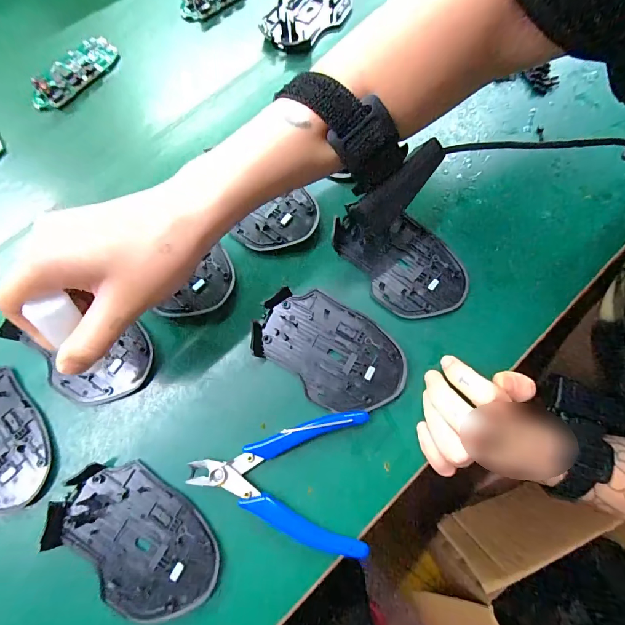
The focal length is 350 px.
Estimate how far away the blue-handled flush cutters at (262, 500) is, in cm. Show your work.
Edge pixels: (189, 465), (369, 553)
Real size ≈ 13.8 cm
Size in the image = √((369 − 189)² + (553 − 465)²) = 200 px
Distance = focal length × real size / size in the image = 350 × 13.8 / 200 = 24.1 cm
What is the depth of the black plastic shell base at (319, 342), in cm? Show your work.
Edge pixels: (266, 301), (391, 402)
Real size ≈ 12.2 cm
Size in the image = √((391 − 266)² + (402 − 301)²) = 161 px
Distance = focal length × real size / size in the image = 350 × 12.2 / 161 = 26.5 cm
